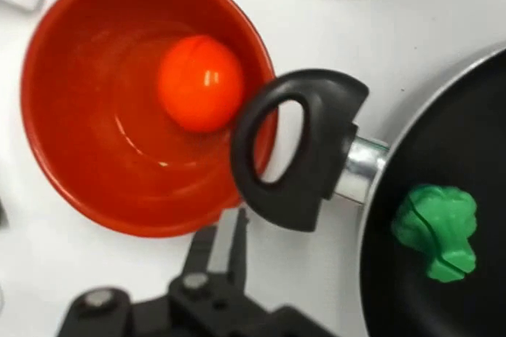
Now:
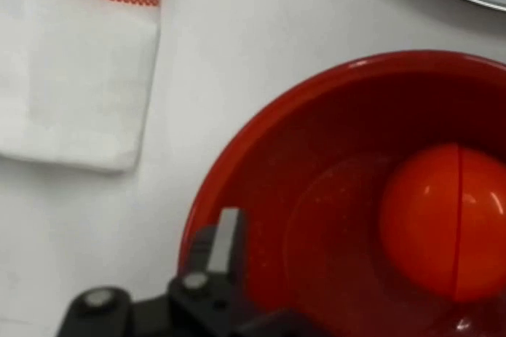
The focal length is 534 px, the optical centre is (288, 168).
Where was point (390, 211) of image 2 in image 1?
[159, 64]
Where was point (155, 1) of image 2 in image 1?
out of view
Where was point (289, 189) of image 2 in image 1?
[119, 44]
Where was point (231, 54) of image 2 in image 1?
out of view
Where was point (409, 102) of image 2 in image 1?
out of view
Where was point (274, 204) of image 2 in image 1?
[108, 50]
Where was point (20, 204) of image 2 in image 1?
out of view
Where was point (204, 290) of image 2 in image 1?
on the gripper
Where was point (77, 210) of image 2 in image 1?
[3, 30]
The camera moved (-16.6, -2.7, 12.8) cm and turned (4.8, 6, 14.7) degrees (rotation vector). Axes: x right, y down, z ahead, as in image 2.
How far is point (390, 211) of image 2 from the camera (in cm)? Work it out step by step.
Match in image 1: (159, 64)
Lens distortion: small
Without the rotation = (159, 64) rotated by (-4.8, -6, -14.7) degrees = (83, 151)
Parallax in x = 83 - 390 = -307 px
Pixels from centre = 83 - 288 = -205 px
Depth = (focal length · move right - pixels from centre · move ahead) / parallax = (534 · (-16.6) - (-205) · 12.8) / (-307) = (-8864.4 - (-2624)) / (-307) = -6240.4 / (-307) = 20.3 cm
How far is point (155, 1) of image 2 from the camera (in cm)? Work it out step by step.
Match in image 1: out of view, so can't triangulate
Depth ≈ 22.2 cm
